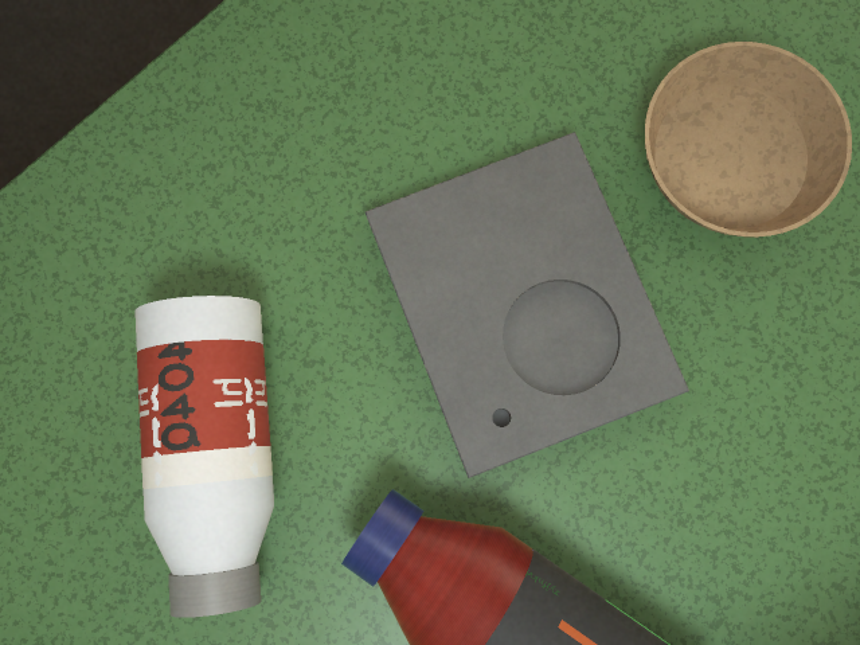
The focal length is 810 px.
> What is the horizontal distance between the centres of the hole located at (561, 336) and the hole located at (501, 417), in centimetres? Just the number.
3.7
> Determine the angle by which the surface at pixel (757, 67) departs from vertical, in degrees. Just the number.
21
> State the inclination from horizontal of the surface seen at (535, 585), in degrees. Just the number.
44
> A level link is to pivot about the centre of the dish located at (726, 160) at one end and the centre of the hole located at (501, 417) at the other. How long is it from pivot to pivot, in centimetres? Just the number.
13.5
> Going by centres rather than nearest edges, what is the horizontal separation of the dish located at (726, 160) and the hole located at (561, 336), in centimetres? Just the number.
9.8
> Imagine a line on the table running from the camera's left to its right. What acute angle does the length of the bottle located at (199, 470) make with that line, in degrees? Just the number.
84
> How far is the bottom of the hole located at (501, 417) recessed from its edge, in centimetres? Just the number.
0.6
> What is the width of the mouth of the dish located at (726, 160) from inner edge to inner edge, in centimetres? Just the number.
7.2
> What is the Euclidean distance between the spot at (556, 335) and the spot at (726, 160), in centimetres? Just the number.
9.6
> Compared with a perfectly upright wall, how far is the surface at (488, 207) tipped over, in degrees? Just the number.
90
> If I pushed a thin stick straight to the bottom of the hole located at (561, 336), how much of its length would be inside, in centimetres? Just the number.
0.4
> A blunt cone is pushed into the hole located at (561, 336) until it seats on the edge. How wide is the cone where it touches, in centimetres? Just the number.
4.3
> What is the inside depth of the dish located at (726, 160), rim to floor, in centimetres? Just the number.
1.8
